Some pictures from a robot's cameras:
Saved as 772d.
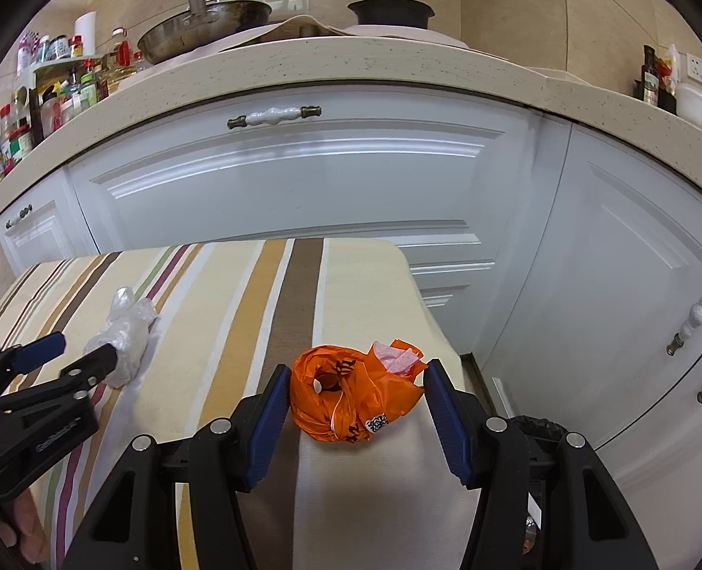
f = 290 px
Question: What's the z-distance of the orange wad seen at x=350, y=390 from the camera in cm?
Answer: 10.3 cm

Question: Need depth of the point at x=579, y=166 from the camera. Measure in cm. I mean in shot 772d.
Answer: 29.5 cm

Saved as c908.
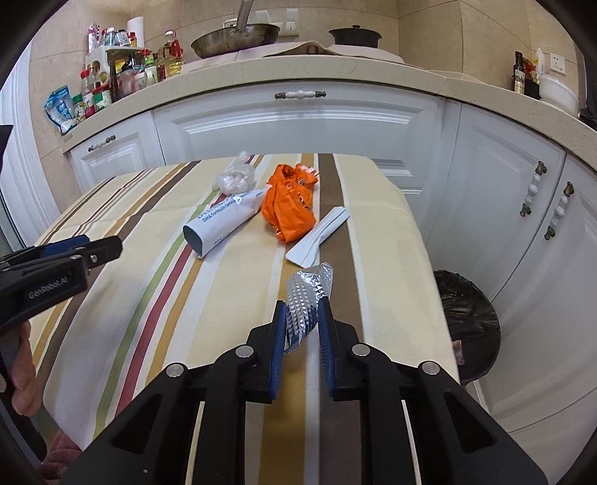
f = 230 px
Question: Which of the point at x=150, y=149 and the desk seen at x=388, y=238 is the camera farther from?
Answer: the point at x=150, y=149

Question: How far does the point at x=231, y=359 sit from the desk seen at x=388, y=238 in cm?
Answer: 18.9 cm

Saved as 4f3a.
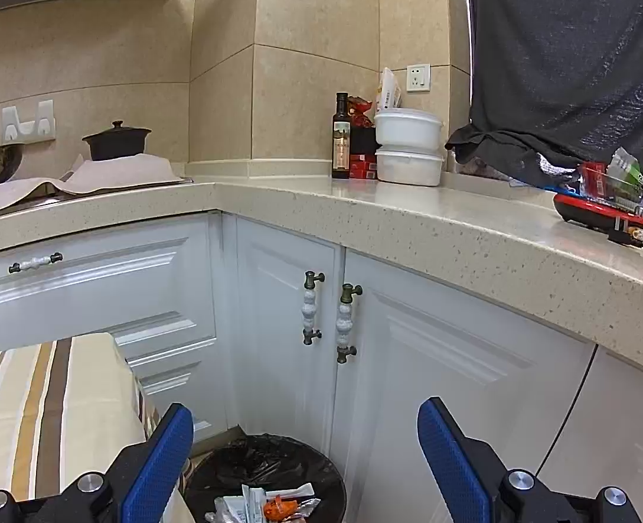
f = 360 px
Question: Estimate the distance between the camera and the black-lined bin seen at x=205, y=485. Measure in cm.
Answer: 51.3 cm

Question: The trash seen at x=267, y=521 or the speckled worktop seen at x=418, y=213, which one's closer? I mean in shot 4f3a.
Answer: the speckled worktop

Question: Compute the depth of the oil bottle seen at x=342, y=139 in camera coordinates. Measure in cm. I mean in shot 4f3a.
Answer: 90.3 cm

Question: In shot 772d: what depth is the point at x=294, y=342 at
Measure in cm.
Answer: 18.1 cm

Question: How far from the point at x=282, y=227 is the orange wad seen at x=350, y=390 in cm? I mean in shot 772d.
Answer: 35.7 cm

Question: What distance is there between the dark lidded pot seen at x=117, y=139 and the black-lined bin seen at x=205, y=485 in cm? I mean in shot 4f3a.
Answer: 83.6 cm

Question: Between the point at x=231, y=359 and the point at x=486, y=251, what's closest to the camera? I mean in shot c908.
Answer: the point at x=231, y=359

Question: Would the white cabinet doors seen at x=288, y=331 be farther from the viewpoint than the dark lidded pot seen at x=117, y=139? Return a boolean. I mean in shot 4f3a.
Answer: false

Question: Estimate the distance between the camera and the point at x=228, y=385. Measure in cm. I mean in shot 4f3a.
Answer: 90.7 cm

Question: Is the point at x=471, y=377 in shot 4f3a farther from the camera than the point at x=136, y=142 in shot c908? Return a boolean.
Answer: false

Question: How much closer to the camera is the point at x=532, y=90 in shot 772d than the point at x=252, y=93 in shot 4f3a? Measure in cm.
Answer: 54.2 cm

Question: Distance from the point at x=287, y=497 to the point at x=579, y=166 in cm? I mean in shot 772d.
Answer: 49.7 cm

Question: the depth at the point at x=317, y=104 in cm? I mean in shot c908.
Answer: 47.1 cm

